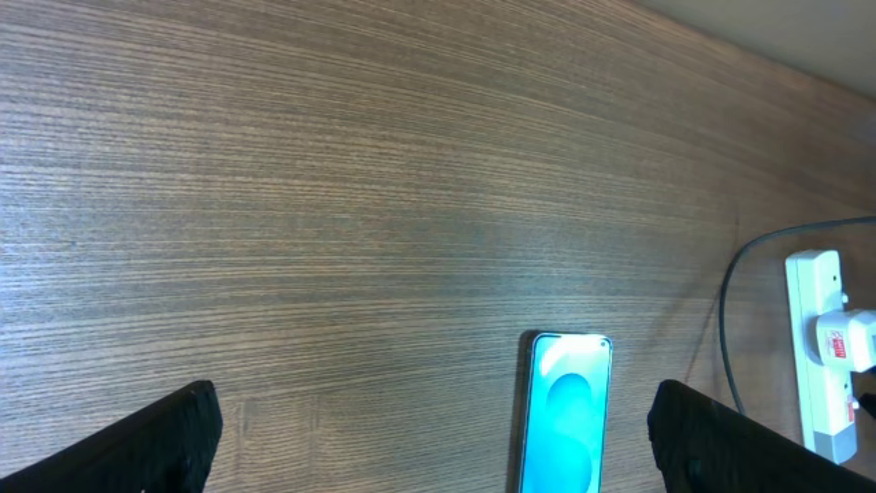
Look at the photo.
The gap from the gripper tips to the phone near (570,356) is around 23.4 centimetres.
